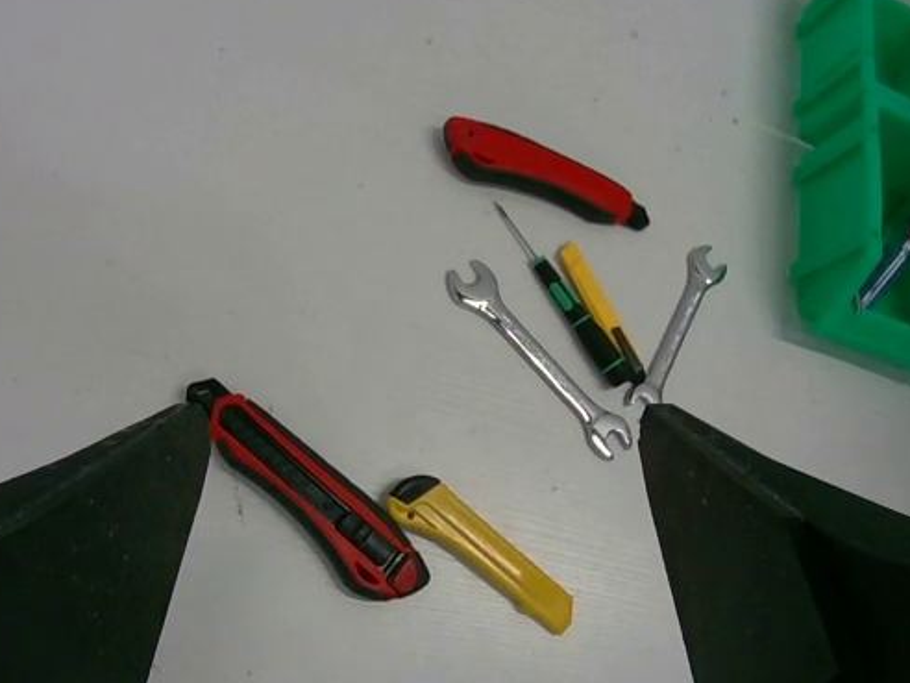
Operator: So in this frame, is the gripper off to the right or the left of the yellow knife at (479,554)?
Robot: left
Operator: Gripper needs clearance from the red knife at (539,173). Right or left?
Robot: left
Operator: which way from the gripper is the red-black knife at (317,496) in the image, left or right?
Robot: left
Operator: With the yellow knife at (479,554) as the fixed target, is the red knife at (539,173) moved down or up in the image?
Robot: down
